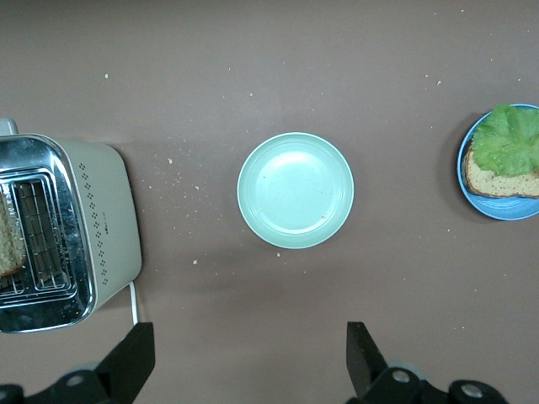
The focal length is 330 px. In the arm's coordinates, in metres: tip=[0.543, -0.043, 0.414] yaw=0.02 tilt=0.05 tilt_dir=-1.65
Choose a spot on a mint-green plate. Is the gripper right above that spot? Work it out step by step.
Mint-green plate: pixel (296, 181)
Where the gripper would land: (267, 207)
Offset right in the image ≈ 0.052 m
Offset up in the image ≈ 0.046 m
Image right, in the arm's axes = (cos(yaw), sin(yaw)) = (cos(0.02), sin(0.02)) = (1.000, 0.020)
Image up, in the arm's axes = (-sin(yaw), cos(yaw)) = (-0.020, 1.000)
Move = offset right × image right + offset up × image up = 0.052 × (1.000, 0.020) + 0.046 × (-0.020, 1.000) = (0.051, 0.047) m
Target = tip + move = (0.543, -0.043) + (0.051, 0.047) = (0.594, 0.004) m
Distance to move = √(0.051² + 0.047²) = 0.069 m
Lined up (within 0.02 m)? 0.069 ≥ 0.02, so no
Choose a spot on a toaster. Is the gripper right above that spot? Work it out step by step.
Toaster: pixel (68, 204)
Where the gripper would land: (267, 207)
Offset right in the image ≈ -0.239 m
Offset up in the image ≈ 0.035 m
Image right, in the arm's axes = (cos(yaw), sin(yaw)) = (cos(0.02), sin(0.02)) = (1.000, 0.020)
Image up, in the arm's axes = (-sin(yaw), cos(yaw)) = (-0.020, 1.000)
Move = offset right × image right + offset up × image up = -0.239 × (1.000, 0.020) + 0.035 × (-0.020, 1.000) = (-0.240, 0.030) m
Target = tip + move = (0.543, -0.043) + (-0.240, 0.030) = (0.303, -0.013) m
Distance to move = √((-0.240)² + 0.030²) = 0.242 m
Lined up (within 0.02 m)? 0.242 ≥ 0.02, so no
